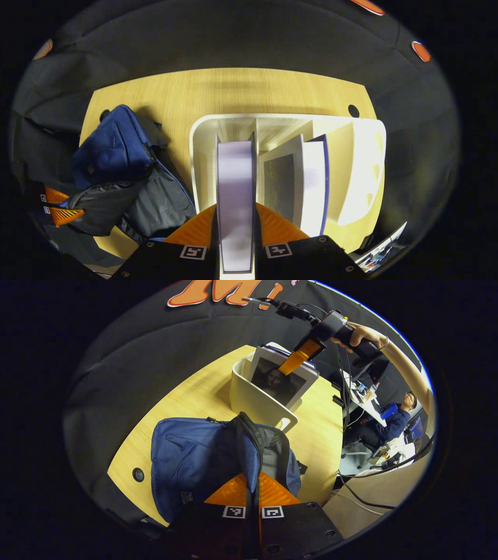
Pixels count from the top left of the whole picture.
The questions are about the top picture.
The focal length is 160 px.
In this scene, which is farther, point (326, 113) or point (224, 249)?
point (326, 113)

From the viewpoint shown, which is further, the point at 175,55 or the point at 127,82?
the point at 127,82

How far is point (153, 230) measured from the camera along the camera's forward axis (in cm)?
25.3

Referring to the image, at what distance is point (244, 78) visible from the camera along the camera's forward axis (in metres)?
0.410

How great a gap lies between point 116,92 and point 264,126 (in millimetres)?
519

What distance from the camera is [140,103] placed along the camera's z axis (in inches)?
14.13

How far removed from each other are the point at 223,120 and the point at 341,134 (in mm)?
204

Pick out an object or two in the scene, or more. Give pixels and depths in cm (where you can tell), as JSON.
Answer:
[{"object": "bookshelf", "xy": [362, 159]}, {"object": "schoolbag", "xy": [113, 153], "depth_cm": 22.4}]

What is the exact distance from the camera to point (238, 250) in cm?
10.4

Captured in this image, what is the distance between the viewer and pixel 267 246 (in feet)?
0.218

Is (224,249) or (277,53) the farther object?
(277,53)

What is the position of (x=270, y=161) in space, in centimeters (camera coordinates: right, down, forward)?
(3.4, 3.7, 23.1)

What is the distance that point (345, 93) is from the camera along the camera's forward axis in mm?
433

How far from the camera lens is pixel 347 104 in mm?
425

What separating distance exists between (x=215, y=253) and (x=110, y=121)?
34.7cm

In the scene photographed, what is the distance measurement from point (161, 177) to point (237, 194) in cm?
23.5

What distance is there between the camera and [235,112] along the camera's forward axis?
0.382 meters

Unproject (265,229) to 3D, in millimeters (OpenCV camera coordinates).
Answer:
(15, 73, 92)
